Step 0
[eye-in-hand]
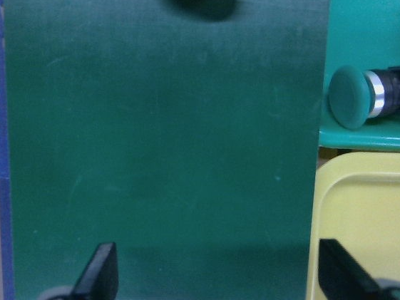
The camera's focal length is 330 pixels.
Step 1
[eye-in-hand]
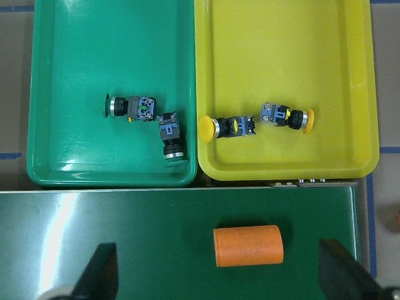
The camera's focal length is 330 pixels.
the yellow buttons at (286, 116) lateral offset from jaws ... Right 12.5 cm
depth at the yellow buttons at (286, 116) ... 47.6 cm
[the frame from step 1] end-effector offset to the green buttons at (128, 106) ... Left 10.5 cm, up 5.4 cm, forward 33.7 cm
